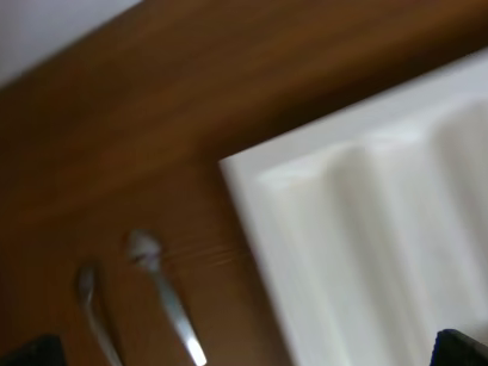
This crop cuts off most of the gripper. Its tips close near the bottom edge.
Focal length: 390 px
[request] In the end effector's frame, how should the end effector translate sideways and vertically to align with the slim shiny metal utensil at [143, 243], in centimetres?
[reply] To center the slim shiny metal utensil at [143, 243] on the tool axis, the gripper moves 10.1 cm to the left and 11.1 cm down.
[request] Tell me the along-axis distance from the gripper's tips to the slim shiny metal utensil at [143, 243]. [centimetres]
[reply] The approach-axis offset between the TCP and the slim shiny metal utensil at [143, 243] is 24.4 cm.
